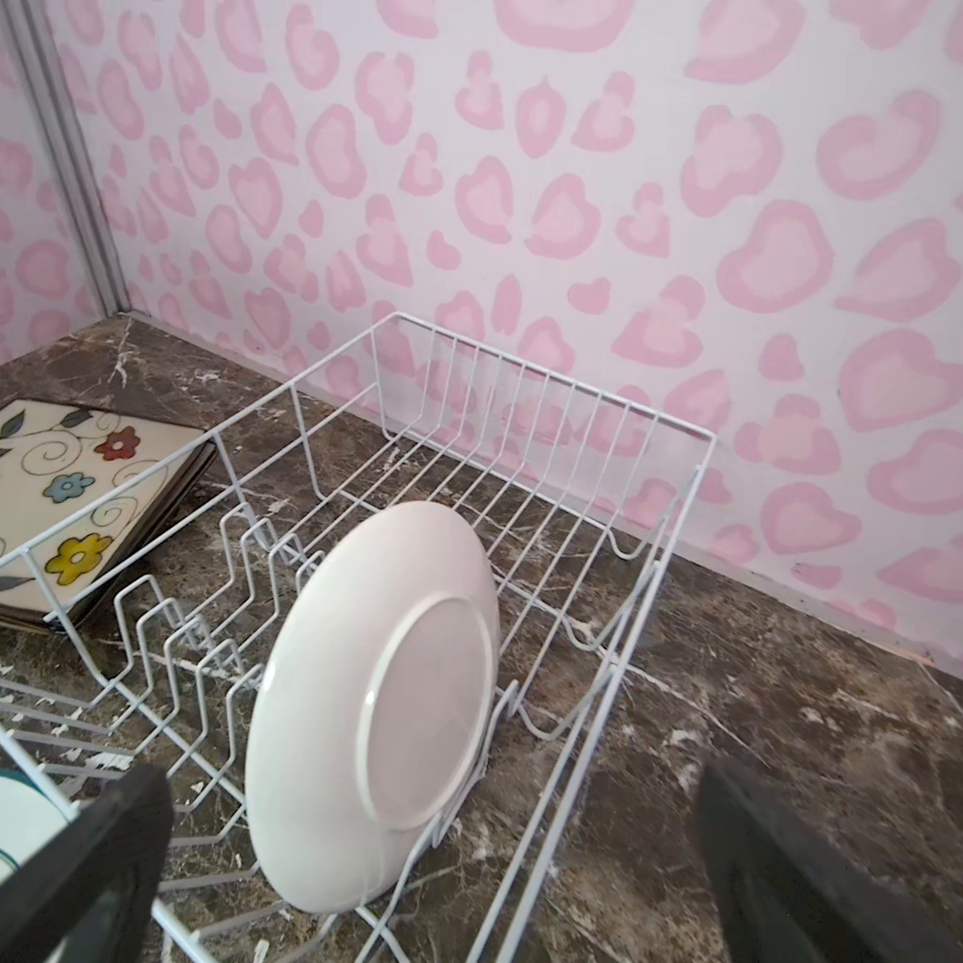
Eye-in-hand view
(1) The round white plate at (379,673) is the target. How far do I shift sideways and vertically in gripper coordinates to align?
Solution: Move the gripper 2.5 cm to the left and 9.5 cm down.
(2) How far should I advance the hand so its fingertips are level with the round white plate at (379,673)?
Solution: Around 12.3 cm forward.
